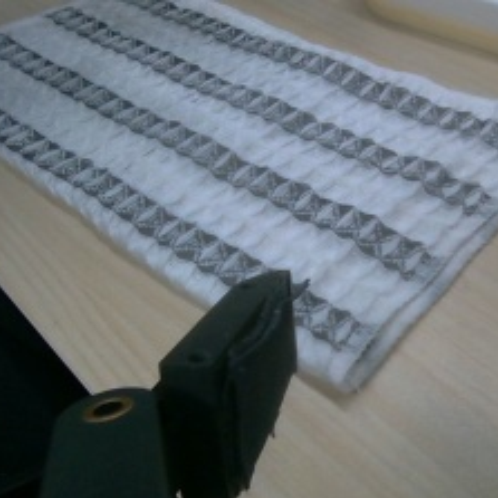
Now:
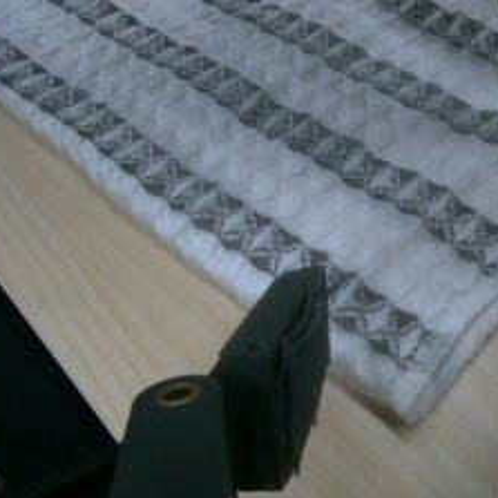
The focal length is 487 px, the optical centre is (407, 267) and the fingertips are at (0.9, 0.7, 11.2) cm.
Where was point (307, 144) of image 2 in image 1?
[266, 190]
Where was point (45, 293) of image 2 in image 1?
[58, 317]
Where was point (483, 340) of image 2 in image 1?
[405, 329]
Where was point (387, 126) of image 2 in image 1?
[330, 172]
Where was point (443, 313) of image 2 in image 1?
[370, 309]
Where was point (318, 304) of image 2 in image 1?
[276, 311]
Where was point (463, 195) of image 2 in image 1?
[388, 221]
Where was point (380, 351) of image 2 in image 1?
[320, 339]
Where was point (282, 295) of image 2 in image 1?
[238, 302]
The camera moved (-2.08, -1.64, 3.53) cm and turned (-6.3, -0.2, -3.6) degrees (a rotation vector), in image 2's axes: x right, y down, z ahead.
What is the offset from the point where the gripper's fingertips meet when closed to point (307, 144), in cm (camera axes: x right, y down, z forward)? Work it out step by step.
Same point in image 1: (266, 190)
Lens distortion: small
Without the rotation = (266, 190) rotated by (6.3, 0.2, 3.6) degrees = (271, 125)
Parallax in x = 271 - 307 = -36 px
Pixels from centre = 271 - 407 = -136 px
Depth = (focal length * move right - pixels from centre * move ahead) / parallax = (487 * (-2.08) - (-136) * 3.53) / (-36) = (-1012.96 - (-480.08)) / (-36) = -532.88 / (-36) = 14.8 cm
Right of the camera = (x - centre x) * depth / focal length = (307 - 407) * 14.8 / 487 = -3.0 cm
Down from the camera = (y - centre y) * depth / focal length = (144 - 267) * 14.8 / 487 = -3.7 cm
From the fingertips = (right, down, depth) - fingertips = (-3.0, -3.7, 14.8) - (0.9, 0.7, 11.2) = (-3.9, -4.4, 3.6) cm
Between the fingers? no
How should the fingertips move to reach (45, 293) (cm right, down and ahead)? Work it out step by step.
Same point in image 1: (58, 317)
Lens distortion: small
Without the rotation = (58, 317) rotated by (6.3, 0.2, 3.6) degrees = (61, 241)
Parallax in y = 241 - 293 = -52 px
Pixels from centre = 241 - 267 = -26 px
Depth = (focal length * move down - pixels from centre * move ahead) / parallax = (487 * (-1.64) - (-26) * 3.53) / (-52) = (-798.68 - (-91.78)) / (-52) = -706.9 / (-52) = 13.6 cm
Right of the camera = (x - centre x) * depth / focal length = (45 - 407) * 13.6 / 487 = -10.1 cm
Down from the camera = (y - centre y) * depth / focal length = (293 - 267) * 13.6 / 487 = 0.7 cm
From the fingertips = (right, down, depth) - fingertips = (-10.1, 0.7, 13.6) - (0.9, 0.7, 11.2) = (-11.0, 0.0, 2.4) cm
Between the fingers? no
